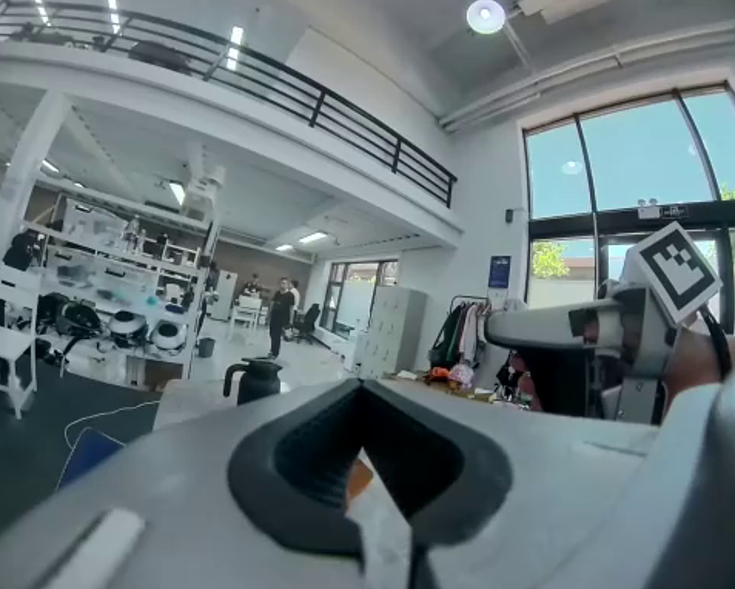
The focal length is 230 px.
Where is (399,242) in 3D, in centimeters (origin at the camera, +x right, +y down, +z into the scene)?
(64.1, -100.6, 447.0)

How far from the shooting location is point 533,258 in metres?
2.898

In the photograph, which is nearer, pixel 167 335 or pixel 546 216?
pixel 167 335

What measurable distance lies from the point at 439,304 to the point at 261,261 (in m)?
4.240

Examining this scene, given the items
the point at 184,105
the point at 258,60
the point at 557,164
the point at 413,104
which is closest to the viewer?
the point at 184,105

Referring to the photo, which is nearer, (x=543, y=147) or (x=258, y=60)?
(x=258, y=60)

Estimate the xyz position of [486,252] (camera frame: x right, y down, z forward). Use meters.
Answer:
(1.746, -0.591, 3.189)

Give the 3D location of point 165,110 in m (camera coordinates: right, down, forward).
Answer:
(-1.736, -1.531, 1.216)

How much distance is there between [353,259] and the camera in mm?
5594

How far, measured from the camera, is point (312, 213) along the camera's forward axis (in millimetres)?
3644

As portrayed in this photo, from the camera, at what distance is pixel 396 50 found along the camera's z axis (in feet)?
8.586

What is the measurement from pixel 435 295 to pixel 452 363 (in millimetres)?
1304

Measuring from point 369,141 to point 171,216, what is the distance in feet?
7.975

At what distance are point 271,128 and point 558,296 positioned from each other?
3865 mm

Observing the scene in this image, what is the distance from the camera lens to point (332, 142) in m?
2.077

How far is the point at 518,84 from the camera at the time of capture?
235.4cm

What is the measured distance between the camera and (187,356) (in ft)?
5.612

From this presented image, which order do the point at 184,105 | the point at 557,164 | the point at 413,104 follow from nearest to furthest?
the point at 184,105
the point at 557,164
the point at 413,104

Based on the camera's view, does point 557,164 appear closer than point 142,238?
No

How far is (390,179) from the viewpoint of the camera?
8.375 feet

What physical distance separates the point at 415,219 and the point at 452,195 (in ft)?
4.593

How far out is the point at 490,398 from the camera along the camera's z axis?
1951 mm

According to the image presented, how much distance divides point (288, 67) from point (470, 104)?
297.7 cm
